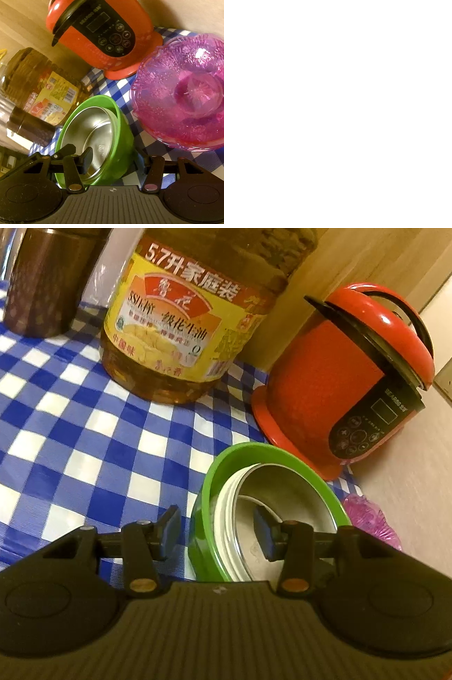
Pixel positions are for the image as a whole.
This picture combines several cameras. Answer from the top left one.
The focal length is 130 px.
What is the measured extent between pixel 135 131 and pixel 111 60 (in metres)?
0.162

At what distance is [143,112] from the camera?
16.5cm

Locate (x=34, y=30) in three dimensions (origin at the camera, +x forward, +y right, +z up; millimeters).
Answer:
(329, -274, 293)

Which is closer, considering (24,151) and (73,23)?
(73,23)

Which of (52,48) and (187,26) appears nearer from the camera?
(187,26)

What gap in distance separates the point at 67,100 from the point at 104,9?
0.813 ft

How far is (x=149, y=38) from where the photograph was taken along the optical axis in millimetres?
255

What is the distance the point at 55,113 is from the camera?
336 millimetres

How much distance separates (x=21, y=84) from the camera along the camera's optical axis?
0.265m

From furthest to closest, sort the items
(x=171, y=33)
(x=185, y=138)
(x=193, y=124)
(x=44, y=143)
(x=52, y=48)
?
(x=44, y=143) > (x=52, y=48) > (x=171, y=33) > (x=193, y=124) > (x=185, y=138)

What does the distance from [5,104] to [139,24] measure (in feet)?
5.612

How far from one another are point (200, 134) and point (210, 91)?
0.279ft

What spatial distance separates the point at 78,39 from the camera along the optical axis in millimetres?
228

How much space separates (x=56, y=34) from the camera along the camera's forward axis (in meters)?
0.228

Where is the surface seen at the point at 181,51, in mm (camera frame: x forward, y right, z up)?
(180, 117, 105)

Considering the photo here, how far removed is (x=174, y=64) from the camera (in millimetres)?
195

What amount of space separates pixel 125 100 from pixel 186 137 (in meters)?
0.179

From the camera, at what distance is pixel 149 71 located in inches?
8.01

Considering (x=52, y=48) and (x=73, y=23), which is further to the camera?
(x=52, y=48)

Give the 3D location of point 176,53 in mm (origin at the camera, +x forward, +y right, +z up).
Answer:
(185, 111, 103)

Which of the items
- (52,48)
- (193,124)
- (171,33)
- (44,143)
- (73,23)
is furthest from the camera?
(44,143)

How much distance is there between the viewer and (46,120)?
356 mm

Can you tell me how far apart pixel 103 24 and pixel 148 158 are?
22.9 cm
